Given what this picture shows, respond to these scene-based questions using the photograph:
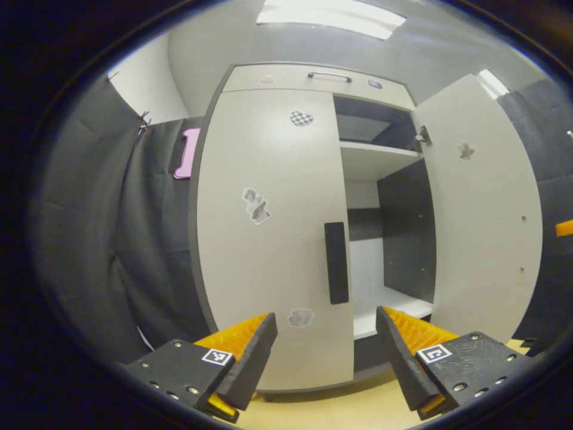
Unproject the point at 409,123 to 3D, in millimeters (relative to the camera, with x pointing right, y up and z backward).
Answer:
(318, 290, -384)

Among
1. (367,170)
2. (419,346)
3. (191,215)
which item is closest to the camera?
(419,346)

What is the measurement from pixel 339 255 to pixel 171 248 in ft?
2.578

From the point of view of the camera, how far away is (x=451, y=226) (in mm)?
296

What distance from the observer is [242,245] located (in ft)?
0.962

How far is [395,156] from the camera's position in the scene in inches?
15.13

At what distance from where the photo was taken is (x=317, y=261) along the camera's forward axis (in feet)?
0.989

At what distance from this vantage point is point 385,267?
1.897 ft

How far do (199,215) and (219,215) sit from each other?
0.119ft

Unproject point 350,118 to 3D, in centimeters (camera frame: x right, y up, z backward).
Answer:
(16.2, 30.3, -44.0)

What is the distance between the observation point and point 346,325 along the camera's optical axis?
0.948 feet

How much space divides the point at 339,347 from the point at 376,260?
402mm

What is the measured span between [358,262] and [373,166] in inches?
14.00

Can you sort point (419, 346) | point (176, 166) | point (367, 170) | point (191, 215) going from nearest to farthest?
point (419, 346) → point (191, 215) → point (367, 170) → point (176, 166)

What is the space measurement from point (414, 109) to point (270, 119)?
38.1cm

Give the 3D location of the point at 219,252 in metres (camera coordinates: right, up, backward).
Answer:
(-0.108, -0.066, -0.288)

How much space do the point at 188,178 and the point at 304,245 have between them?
2.512 feet

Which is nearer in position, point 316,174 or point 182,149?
point 316,174

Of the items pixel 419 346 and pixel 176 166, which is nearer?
pixel 419 346

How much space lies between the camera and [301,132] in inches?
12.75

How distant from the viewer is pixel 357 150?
0.364 meters

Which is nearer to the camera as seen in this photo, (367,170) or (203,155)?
(203,155)

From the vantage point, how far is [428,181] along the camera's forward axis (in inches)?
14.30
